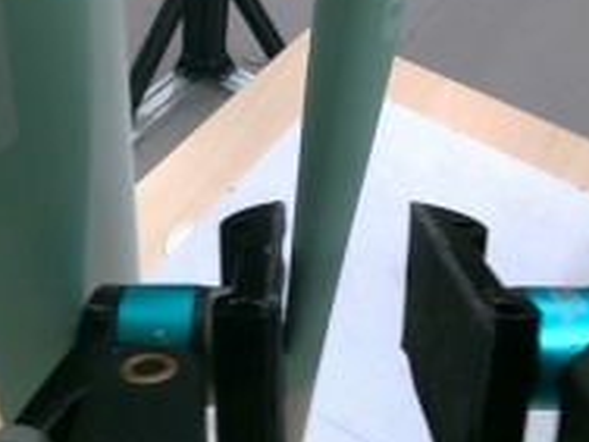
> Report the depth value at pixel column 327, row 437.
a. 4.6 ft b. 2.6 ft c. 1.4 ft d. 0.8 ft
c.
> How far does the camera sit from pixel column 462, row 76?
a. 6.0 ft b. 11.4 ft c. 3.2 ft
a.
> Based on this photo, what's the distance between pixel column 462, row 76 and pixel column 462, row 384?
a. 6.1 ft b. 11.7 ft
a.
